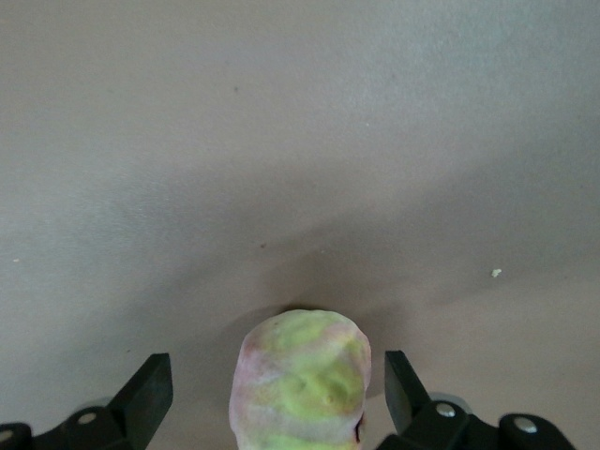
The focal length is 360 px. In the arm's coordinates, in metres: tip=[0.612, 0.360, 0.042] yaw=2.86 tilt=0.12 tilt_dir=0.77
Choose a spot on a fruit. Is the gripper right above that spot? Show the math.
Fruit: at (300, 383)
Going straight down, the gripper lands at: (278, 358)
Gap right in the image ~ 0.010 m
Gap up in the image ~ -0.003 m
Image right, in the arm's axes = (cos(yaw), sin(yaw)) = (cos(2.86), sin(2.86)) = (-0.961, 0.278)
Image up, in the arm's axes = (-sin(yaw), cos(yaw)) = (-0.278, -0.961)
Move = gap right * image right + gap up * image up = 0.010 * (-0.961, 0.278) + (-0.003) * (-0.278, -0.961) = (-0.009, 0.006) m
Target = tip + move = (0.612, 0.360) + (-0.009, 0.006) = (0.603, 0.366) m
Distance to move = sqrt((-0.009)**2 + 0.006**2) = 0.011 m
Lined up (within 0.02 m)? 0.011 < 0.02, so yes
